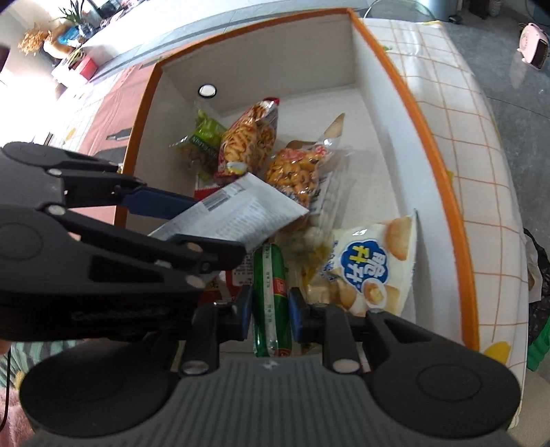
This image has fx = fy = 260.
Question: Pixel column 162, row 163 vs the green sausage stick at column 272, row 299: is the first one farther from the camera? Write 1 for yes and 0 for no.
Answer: 1

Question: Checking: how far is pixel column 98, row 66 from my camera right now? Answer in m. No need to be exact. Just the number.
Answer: 1.54

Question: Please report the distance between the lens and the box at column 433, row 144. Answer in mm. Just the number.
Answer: 117

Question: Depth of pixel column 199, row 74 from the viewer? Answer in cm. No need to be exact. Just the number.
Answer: 24

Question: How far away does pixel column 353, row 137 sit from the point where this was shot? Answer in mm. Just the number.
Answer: 252

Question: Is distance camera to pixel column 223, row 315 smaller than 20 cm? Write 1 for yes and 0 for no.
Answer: 1

